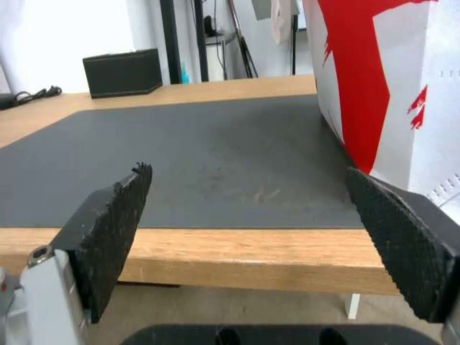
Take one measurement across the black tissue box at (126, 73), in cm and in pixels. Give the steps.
Real span ≈ 23.0 cm
Opposite edges: (87, 78), (160, 69)
Span in pixels = sqrt((160 - 87)^2 + (78 - 69)^2) = 74 px
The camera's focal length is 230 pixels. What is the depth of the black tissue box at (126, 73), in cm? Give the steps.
Distance = focal length * real span / span in pixels = 230 * 23.0 / 74 = 71.5 cm
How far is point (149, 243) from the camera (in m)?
0.223
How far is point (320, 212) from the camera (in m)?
0.236
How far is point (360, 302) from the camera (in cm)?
103.3
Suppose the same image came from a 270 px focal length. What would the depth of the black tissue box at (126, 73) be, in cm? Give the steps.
Distance = focal length * real span / span in pixels = 270 * 23.0 / 74 = 83.9 cm
